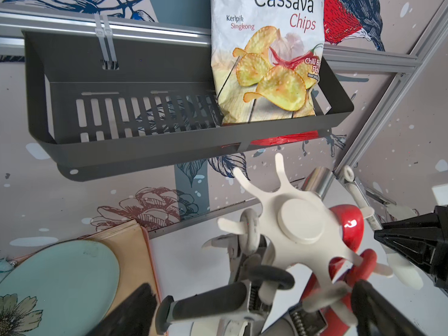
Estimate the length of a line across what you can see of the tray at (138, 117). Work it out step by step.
Actual size ≈ 36.7 cm
Edges: (27, 104), (333, 127)
Size in pixels = √((333 − 27)² + (127 − 104)²) = 307 px
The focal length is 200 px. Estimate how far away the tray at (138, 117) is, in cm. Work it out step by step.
Depth = focal length × actual size / size in pixels = 200 × 36.7 / 307 = 23.9 cm
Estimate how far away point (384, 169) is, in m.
0.716
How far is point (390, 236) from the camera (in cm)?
30.4
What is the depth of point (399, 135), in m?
0.655
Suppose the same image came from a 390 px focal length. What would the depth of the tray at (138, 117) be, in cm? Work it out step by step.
Depth = focal length × actual size / size in pixels = 390 × 36.7 / 307 = 46.6 cm
